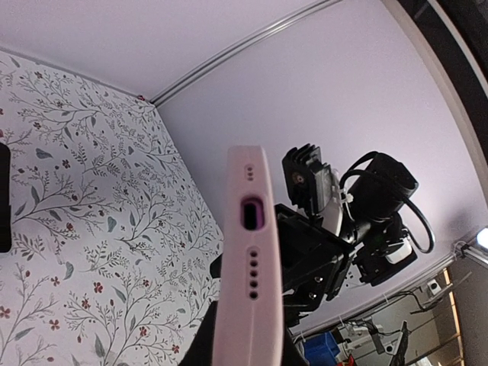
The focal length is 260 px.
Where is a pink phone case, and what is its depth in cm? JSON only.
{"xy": [248, 338], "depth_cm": 4.6}
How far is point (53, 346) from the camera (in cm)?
18.9
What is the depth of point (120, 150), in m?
0.53
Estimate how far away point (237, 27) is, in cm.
71.6
